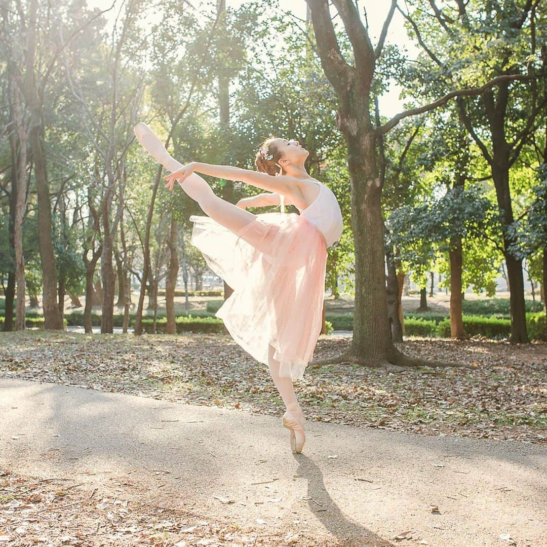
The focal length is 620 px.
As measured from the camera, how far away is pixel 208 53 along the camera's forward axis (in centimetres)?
1831

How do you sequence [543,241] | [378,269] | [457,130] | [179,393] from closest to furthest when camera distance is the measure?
[179,393]
[378,269]
[543,241]
[457,130]

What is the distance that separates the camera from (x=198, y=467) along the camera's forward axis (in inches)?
171

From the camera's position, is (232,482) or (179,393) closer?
(232,482)

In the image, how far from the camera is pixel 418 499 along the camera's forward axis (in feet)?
12.1

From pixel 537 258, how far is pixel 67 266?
1763 cm

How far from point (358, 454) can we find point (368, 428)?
1136mm

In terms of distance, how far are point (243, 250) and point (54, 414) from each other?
2647 millimetres

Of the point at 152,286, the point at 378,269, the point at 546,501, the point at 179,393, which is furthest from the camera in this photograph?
the point at 152,286

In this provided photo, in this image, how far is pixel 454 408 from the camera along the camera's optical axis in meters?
7.20

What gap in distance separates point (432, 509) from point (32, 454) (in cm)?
295

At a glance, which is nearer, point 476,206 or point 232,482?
point 232,482

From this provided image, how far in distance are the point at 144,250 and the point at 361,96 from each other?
45.5 feet

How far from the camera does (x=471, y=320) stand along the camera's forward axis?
2142 cm

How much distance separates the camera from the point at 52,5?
1906cm

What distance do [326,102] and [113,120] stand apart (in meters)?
7.44

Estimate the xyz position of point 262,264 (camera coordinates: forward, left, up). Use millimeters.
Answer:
(4758, 87, 68)

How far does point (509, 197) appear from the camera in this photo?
56.9 ft

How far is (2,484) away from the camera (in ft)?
13.3

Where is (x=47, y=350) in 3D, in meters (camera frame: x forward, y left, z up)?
(12.40, 4.50, -1.53)

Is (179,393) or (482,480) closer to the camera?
(482,480)

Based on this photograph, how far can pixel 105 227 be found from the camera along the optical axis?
66.7ft

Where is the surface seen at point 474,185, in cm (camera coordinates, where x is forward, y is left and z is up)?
(1886, -609, 266)
